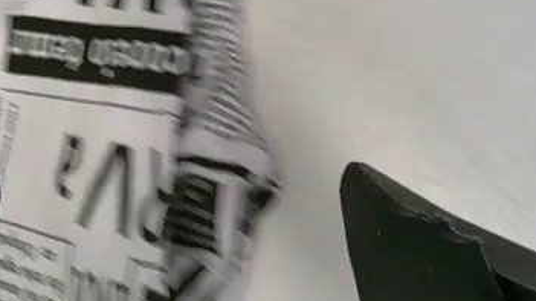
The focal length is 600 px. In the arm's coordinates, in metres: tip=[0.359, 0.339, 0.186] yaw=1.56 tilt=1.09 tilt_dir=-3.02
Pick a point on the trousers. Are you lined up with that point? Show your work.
Trousers: pixel (71, 40)
Spot straight below the gripper: (258, 200)
Offset right in the picture ≈ -0.094 m
Offset up in the picture ≈ 0.083 m
Picture right, in the arm's axes = (cos(yaw), sin(yaw)) = (cos(1.56), sin(1.56)) = (0.011, 1.000)
Picture up, in the arm's axes = (-sin(yaw), cos(yaw)) = (-1.000, 0.011)
Move = offset right * picture right + offset up * picture up = -0.094 * (0.011, 1.000) + 0.083 * (-1.000, 0.011) = (-0.084, -0.093) m
New position = tip + move = (0.359, 0.339) + (-0.084, -0.093) = (0.275, 0.246) m
Distance to move = sqrt((-0.084)^2 + (-0.093)^2) = 0.125 m
Lined up (within 0.02 m)? 0.125 >= 0.02, so no
